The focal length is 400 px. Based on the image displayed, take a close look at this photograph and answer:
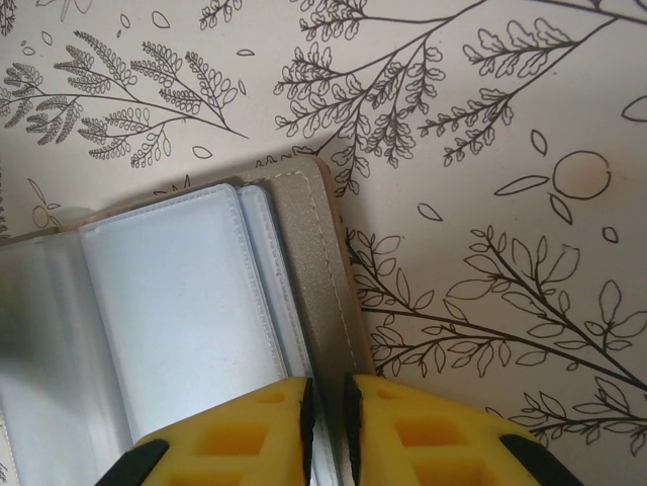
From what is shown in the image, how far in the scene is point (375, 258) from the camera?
0.290 ft

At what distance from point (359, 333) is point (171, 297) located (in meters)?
0.05

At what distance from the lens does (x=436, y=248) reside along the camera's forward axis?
8.3cm

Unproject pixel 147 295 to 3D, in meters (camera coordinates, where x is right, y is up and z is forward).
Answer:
(-0.050, -0.015, 0.111)

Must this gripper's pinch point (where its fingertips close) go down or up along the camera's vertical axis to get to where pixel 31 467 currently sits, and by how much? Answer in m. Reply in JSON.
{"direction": "down", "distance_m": 0.052}

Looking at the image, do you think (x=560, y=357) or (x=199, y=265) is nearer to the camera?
(x=560, y=357)

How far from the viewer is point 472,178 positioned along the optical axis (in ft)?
0.26

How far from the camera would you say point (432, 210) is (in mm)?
82

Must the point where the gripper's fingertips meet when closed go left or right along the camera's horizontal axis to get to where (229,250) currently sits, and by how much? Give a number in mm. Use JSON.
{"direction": "left", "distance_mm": 25}

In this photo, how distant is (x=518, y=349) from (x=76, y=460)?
15.2cm

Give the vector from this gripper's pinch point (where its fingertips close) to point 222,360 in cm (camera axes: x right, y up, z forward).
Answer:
(-2.8, 0.5, 1.0)

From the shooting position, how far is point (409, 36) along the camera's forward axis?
0.08m

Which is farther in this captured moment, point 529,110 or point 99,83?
point 99,83

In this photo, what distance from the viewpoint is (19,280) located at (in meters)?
0.14

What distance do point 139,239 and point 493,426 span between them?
3.78 inches

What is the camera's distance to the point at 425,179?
8.2 centimetres

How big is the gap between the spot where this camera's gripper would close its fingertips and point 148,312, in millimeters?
57

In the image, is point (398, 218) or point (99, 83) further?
point (99, 83)

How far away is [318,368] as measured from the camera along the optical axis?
0.305 feet

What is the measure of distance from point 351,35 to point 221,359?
3.30 inches

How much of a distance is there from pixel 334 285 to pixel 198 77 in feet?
0.21

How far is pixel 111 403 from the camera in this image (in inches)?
4.93

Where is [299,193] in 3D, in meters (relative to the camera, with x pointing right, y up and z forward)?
(-0.006, 0.011, 0.088)

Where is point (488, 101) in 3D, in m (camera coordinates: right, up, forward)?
(0.031, 0.027, 0.075)
